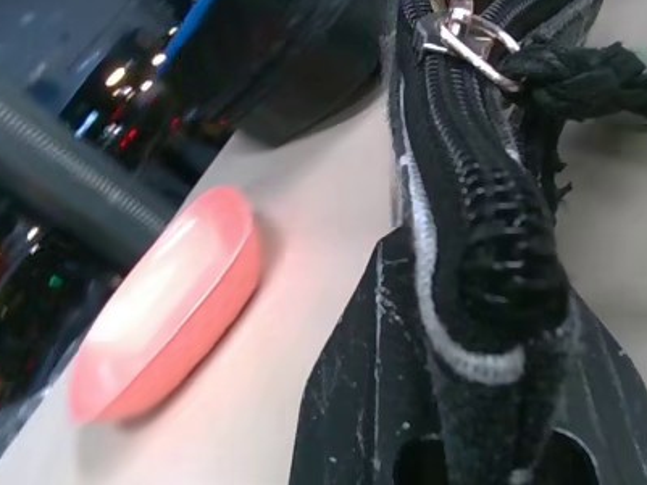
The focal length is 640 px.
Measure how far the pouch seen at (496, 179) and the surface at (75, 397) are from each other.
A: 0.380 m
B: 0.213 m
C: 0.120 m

A

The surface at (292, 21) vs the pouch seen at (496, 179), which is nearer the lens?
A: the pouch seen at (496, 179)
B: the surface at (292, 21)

A

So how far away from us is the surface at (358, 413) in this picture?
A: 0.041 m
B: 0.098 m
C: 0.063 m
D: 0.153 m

C

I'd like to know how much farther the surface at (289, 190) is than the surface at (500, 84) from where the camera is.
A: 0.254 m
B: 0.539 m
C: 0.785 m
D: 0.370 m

D

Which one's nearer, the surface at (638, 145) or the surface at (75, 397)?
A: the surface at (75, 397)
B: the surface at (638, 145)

B

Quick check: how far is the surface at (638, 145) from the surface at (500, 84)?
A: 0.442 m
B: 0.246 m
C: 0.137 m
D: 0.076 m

C

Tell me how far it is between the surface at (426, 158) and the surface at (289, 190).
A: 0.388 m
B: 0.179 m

A

